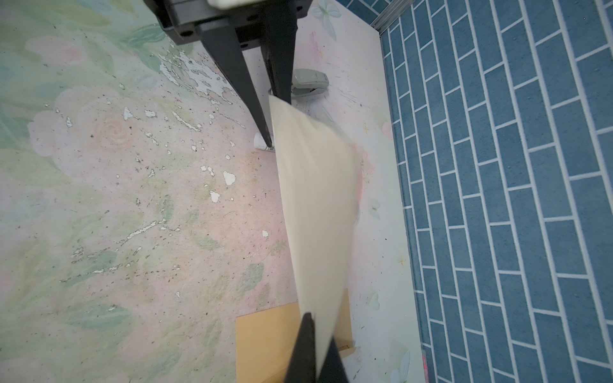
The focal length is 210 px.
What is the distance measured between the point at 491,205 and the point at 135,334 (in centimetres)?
64.2

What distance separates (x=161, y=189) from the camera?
0.28 metres

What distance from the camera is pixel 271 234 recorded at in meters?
0.36

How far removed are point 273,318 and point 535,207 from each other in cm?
51.6

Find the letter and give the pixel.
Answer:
[315, 198]

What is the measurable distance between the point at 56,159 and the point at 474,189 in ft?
2.29

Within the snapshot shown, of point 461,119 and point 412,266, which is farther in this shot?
point 412,266

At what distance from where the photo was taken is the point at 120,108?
27.5cm

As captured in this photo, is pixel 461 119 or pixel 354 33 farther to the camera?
pixel 354 33

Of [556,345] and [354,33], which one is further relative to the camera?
[354,33]

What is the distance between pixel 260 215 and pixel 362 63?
50.5cm

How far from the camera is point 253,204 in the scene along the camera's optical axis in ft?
1.16

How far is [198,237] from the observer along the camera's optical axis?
301mm

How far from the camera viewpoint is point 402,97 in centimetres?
65.3

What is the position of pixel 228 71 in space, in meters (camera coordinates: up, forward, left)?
(0.076, 0.136, 0.053)

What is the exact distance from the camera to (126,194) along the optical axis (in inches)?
10.40

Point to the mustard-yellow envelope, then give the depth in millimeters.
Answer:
[265, 342], 330 millimeters

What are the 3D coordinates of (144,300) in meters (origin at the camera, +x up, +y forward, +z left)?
(-0.112, 0.259, 0.201)

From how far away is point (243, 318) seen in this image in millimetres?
318
